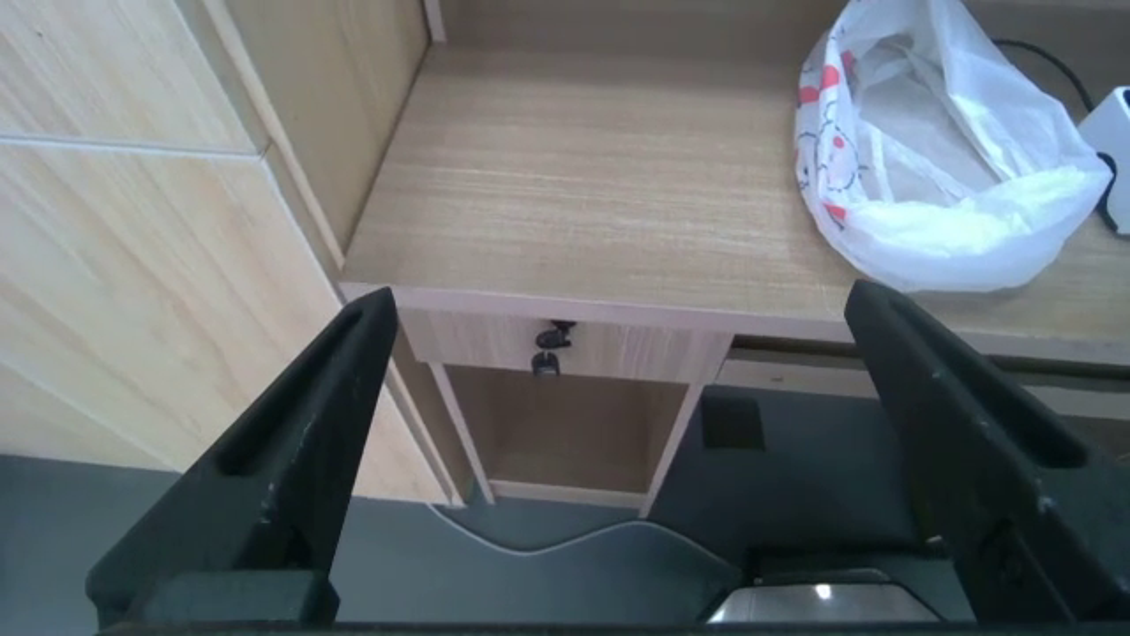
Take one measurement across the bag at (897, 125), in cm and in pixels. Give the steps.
Actual size ≈ 25.7 cm
Edges: (817, 44), (1040, 270)
Apparent size = √((1040 - 817)² + (270 - 44)²) = 317 px
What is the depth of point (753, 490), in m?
1.083
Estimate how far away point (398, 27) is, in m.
0.529
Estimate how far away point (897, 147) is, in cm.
52.5
